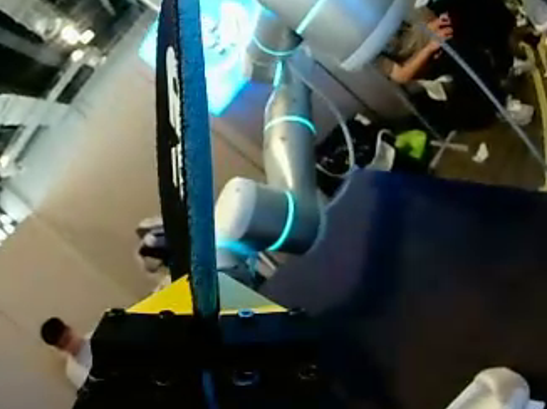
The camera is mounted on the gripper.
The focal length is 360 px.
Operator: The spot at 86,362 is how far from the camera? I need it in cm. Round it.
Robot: 194
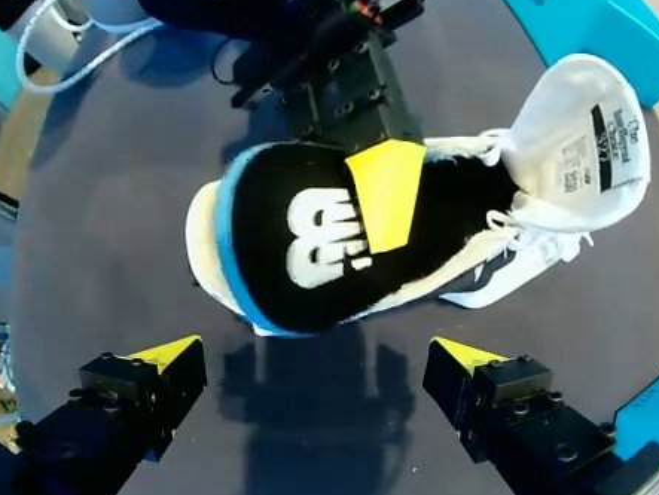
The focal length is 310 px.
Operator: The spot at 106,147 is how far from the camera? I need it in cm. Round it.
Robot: 24
